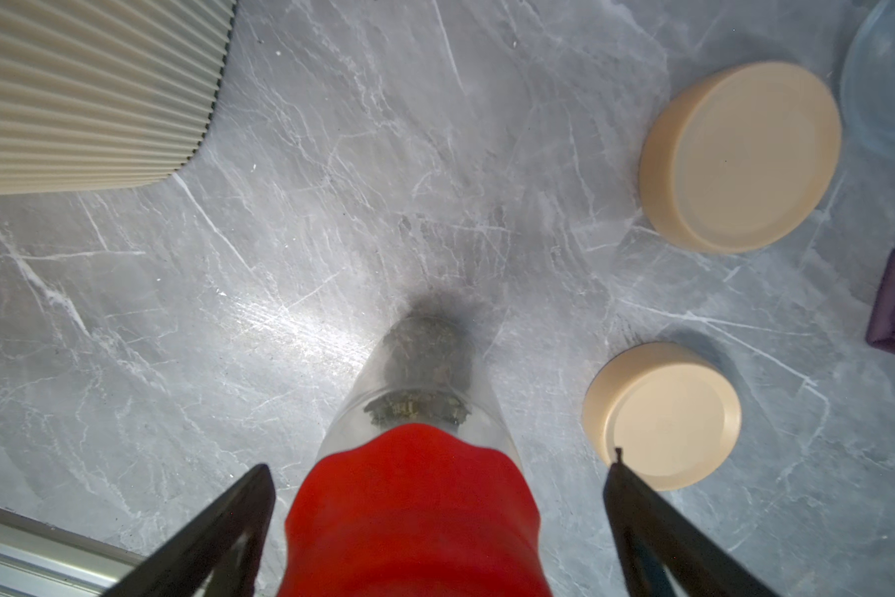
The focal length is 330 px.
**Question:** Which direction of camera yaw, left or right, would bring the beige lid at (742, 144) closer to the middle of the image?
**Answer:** Right

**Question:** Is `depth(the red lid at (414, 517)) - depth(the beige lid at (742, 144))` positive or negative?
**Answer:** Negative

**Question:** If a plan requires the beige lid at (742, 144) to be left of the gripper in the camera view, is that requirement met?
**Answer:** No

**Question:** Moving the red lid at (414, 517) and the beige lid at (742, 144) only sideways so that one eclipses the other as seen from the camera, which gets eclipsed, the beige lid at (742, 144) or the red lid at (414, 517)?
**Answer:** The beige lid

